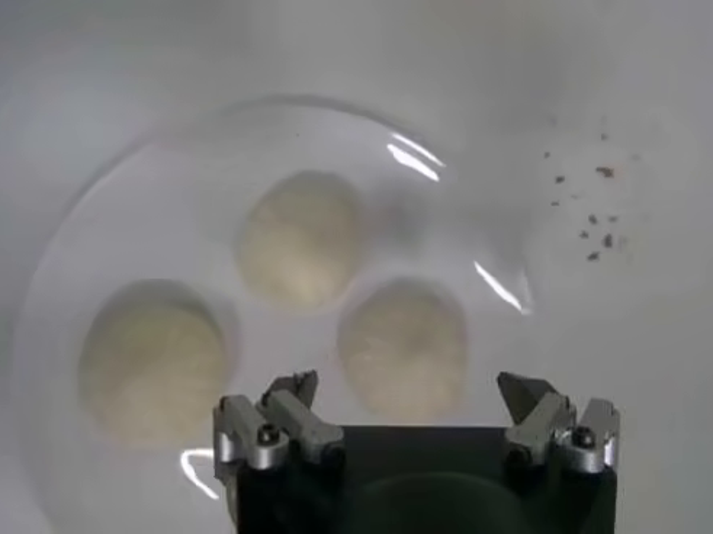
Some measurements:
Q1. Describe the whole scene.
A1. Three pale, round, dough-like buns sit on a shiny, round white or clear plate on a light surface. Some small brown crumbs or specks are scattered to the right of the plate. An open gripper comes in from the bottom of the view.

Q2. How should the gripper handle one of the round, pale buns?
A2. Gently, with a light squeeze from the sides.

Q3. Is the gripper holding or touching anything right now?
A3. No, its jaws are open and nothing is held between them.

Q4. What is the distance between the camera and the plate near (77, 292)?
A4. 29.6 centimeters

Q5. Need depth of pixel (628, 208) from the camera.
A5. 36.6 centimeters

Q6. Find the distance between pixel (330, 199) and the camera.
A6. 33.0 centimeters

